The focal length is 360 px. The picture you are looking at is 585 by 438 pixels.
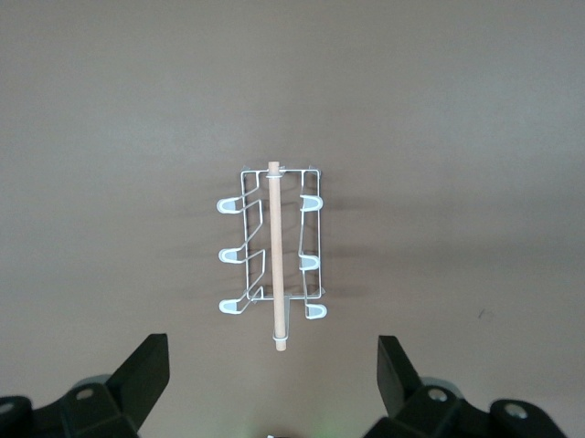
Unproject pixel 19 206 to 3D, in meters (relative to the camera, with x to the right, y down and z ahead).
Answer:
(-0.491, -0.029, 0.625)

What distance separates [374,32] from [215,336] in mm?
599

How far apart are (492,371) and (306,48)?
67.5 centimetres

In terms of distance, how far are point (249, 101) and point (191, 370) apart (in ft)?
1.66

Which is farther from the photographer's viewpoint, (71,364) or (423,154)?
(71,364)

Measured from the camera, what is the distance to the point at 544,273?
0.63 metres

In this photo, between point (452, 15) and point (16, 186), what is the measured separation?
79.5cm

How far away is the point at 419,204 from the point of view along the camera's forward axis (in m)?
0.62

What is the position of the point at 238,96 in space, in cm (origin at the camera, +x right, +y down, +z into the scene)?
(-9.6, -21.2, 59.1)

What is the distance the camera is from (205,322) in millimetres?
658

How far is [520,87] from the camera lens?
58.2 centimetres

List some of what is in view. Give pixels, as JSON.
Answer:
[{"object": "cup holder", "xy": [271, 255]}]

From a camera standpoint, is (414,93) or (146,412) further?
(414,93)

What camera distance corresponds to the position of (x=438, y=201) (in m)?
0.61

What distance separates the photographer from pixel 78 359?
0.67 m

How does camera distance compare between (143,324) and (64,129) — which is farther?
(143,324)

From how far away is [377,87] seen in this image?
585mm

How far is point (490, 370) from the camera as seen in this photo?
66.5 centimetres
